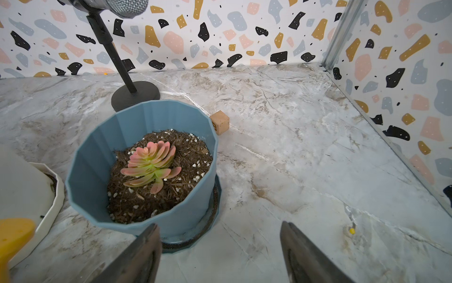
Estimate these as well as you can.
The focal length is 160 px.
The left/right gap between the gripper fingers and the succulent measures 8.2 centimetres left.
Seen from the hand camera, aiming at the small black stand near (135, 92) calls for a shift up.
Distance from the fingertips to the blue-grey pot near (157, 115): 16.6 centimetres.
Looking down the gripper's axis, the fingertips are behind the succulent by 8.4 centimetres.
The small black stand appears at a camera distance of 38.0 centimetres.
